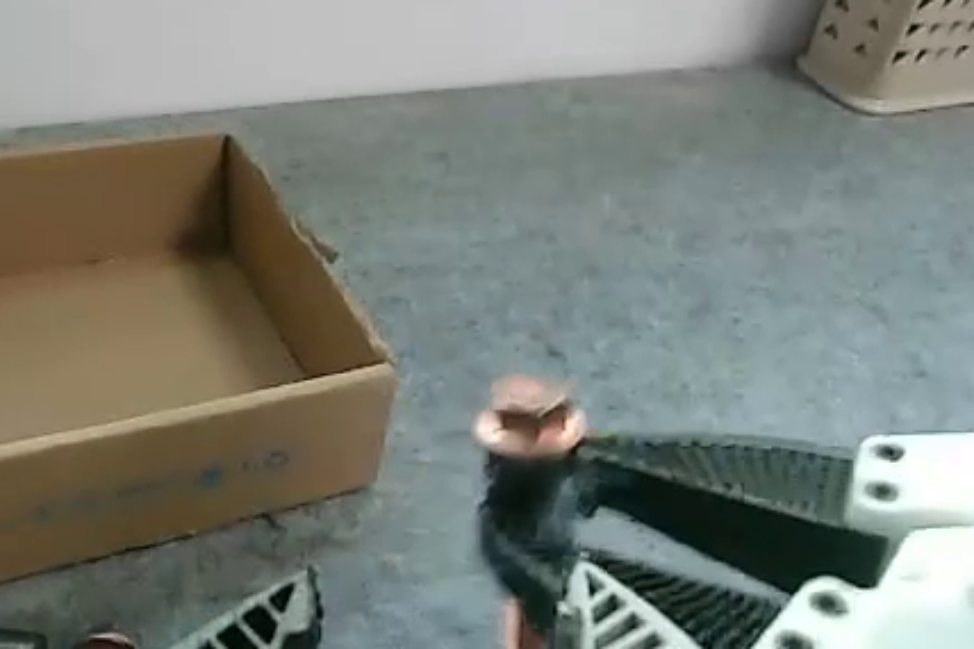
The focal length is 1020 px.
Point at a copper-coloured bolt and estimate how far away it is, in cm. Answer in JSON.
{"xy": [533, 422], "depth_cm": 18.1}
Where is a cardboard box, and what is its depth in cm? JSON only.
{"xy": [94, 354], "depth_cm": 36.9}
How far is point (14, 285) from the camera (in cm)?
39.1
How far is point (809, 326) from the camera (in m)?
0.426
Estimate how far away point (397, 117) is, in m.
0.518
